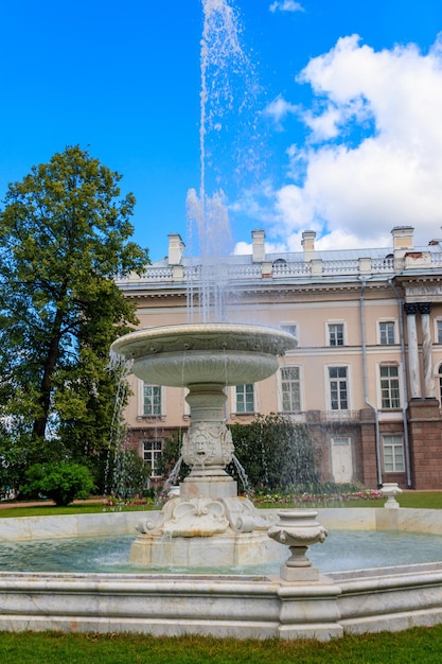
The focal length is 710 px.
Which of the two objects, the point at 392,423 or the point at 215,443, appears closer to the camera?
the point at 215,443

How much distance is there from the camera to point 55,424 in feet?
83.6

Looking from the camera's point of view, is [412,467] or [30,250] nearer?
[30,250]

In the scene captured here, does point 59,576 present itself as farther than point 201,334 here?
No

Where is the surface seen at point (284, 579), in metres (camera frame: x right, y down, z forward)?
(0.50, 1.95, 5.61)

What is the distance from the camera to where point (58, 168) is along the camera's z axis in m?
26.3

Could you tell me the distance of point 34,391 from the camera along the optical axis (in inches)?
947

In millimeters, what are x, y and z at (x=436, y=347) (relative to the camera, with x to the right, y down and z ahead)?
(11130, 795, 36938)

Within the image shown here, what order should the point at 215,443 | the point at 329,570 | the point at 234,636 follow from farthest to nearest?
the point at 215,443
the point at 329,570
the point at 234,636

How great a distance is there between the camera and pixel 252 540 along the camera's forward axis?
8531 millimetres

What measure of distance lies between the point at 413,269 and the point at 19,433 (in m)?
22.0

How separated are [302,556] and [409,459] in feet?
103

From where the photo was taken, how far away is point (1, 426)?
1008 inches

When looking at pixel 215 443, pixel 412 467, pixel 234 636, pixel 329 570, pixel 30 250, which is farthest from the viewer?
pixel 412 467

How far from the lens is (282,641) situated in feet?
17.4

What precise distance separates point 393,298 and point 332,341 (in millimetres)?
3868

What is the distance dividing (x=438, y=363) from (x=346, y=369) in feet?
15.4

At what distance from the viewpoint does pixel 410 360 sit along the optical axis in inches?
1431

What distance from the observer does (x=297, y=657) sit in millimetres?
4988

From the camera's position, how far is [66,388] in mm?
24250

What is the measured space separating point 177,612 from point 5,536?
23.6ft

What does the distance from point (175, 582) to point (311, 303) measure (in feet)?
107

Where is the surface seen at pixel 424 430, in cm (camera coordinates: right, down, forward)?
(1004, 484, 3522)
